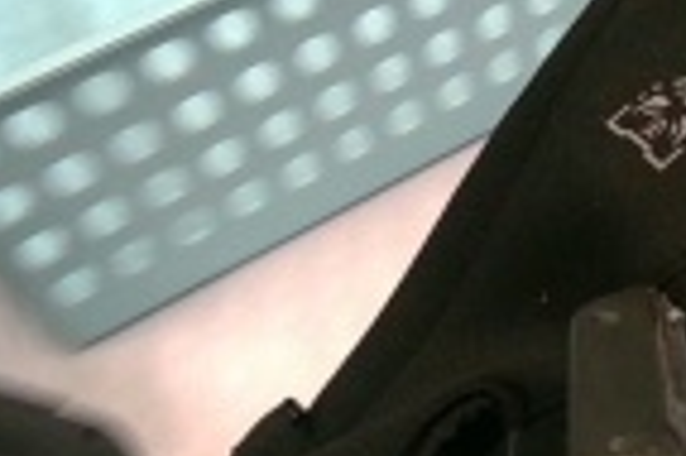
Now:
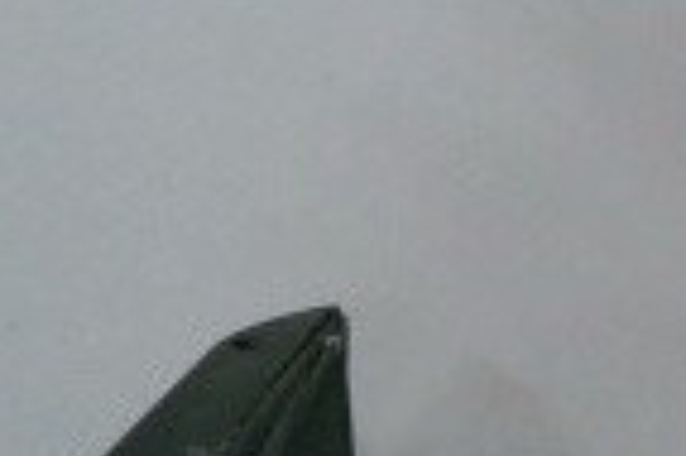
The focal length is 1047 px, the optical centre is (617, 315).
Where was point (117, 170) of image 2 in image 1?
out of view
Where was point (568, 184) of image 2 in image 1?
out of view
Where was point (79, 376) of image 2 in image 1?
out of view
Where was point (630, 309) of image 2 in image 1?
out of view
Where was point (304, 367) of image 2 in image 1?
on the gripper
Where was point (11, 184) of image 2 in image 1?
out of view
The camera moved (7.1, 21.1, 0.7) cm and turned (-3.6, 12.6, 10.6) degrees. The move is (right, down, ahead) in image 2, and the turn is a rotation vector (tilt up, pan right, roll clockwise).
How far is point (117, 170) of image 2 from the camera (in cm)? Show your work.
Same point in image 1: out of view, so can't triangulate
Depth by eye ≈ 12.7 cm
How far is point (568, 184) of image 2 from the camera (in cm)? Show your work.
Same point in image 1: out of view, so can't triangulate
Depth by eye ≈ 12.6 cm
